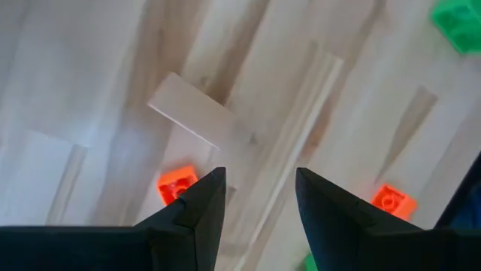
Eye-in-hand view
**Question:** If you packed items into a bag while scanning the picture left to right, would the green block at (455, 13) go in after the long red-orange block at (176, 181)?
Options: yes | no
**Answer:** yes

**Question:** Which vertical rule-of-thirds line is the green block at (455, 13) farther from: left or right?
Options: right | left
**Answer:** left

